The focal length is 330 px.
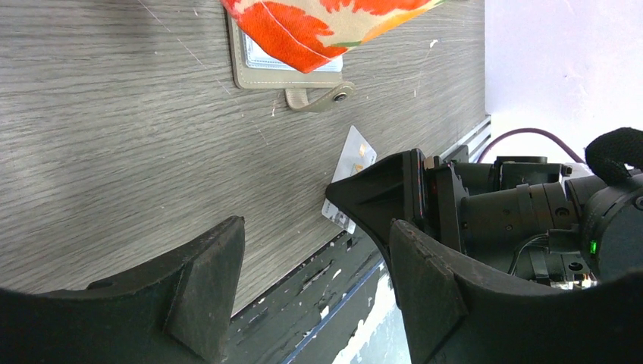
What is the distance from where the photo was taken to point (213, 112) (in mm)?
182

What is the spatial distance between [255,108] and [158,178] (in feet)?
0.244

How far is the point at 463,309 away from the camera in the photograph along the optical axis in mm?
71

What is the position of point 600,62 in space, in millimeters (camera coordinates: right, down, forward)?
(484, -211, 563)

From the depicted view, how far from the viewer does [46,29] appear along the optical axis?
123mm

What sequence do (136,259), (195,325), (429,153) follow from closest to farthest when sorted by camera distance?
1. (195,325)
2. (136,259)
3. (429,153)

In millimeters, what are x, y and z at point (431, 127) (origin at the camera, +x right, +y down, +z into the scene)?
(147, -76, 439)

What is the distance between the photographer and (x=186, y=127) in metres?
0.171

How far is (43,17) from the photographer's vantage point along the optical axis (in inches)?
4.82

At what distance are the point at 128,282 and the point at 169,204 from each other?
10.1cm

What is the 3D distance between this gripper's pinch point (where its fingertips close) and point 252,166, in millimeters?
77

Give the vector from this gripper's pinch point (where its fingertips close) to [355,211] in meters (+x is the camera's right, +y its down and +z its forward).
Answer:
(0.028, 0.002, 0.095)

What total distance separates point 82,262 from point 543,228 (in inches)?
8.73

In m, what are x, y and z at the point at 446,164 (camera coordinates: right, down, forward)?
(0.078, -0.012, 0.203)

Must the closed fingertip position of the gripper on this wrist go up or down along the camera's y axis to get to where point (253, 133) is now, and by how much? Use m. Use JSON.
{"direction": "up", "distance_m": 0.050}

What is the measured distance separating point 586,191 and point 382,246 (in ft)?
0.375

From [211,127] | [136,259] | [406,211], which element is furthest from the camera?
[406,211]

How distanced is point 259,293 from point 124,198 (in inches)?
4.27

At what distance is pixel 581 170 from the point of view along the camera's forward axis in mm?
350

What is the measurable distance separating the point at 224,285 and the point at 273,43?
0.276 feet

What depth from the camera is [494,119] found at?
0.697m

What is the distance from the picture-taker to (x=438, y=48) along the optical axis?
44.0 centimetres

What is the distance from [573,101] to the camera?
0.606 m

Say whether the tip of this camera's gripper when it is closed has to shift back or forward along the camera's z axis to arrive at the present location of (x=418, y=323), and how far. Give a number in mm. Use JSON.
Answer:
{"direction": "back", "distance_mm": 46}

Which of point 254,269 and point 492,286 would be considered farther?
point 254,269

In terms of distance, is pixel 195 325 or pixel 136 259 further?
pixel 136 259

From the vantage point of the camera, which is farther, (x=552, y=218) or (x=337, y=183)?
(x=337, y=183)
